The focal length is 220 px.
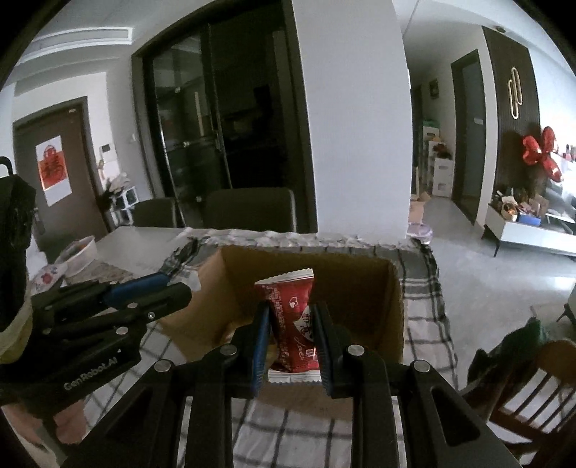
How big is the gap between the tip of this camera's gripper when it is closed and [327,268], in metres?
0.14

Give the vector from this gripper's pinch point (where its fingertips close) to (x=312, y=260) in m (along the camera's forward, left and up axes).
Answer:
(0.135, -0.024, 0.022)

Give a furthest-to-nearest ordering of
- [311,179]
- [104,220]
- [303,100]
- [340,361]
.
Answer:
[104,220]
[311,179]
[303,100]
[340,361]

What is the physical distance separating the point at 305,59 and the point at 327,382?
139.8cm

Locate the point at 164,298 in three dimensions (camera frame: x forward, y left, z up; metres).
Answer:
(0.122, 0.081, -0.032)

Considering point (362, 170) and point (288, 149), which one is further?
point (288, 149)

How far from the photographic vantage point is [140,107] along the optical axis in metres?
1.36

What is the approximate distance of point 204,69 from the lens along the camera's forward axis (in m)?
1.16

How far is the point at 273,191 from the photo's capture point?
0.70 meters

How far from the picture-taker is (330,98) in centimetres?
101.6

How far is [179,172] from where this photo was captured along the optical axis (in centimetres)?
173.2

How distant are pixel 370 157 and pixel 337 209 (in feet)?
1.29

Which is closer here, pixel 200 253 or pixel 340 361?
pixel 340 361

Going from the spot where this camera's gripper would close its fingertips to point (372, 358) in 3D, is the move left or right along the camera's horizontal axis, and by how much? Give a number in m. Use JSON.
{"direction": "right", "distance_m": 0.028}

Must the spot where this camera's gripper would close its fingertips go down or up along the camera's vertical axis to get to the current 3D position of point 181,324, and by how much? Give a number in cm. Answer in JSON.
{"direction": "down", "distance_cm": 5.3}

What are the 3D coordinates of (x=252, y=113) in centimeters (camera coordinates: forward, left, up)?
(136.1, 28.1, 95.6)

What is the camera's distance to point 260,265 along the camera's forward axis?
0.29 m

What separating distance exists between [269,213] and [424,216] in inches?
87.52

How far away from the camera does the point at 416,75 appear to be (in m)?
2.60

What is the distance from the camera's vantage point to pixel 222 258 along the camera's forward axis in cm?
30.7

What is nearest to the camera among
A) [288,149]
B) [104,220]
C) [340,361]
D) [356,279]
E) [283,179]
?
[340,361]

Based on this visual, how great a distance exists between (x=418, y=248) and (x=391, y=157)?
0.84m

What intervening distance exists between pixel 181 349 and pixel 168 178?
6.584 feet

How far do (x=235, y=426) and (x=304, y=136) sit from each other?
1319mm

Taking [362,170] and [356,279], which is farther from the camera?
[362,170]

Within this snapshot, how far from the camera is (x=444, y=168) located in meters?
2.52

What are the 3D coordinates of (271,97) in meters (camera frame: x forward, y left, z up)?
(1.281, 0.138, 1.044)
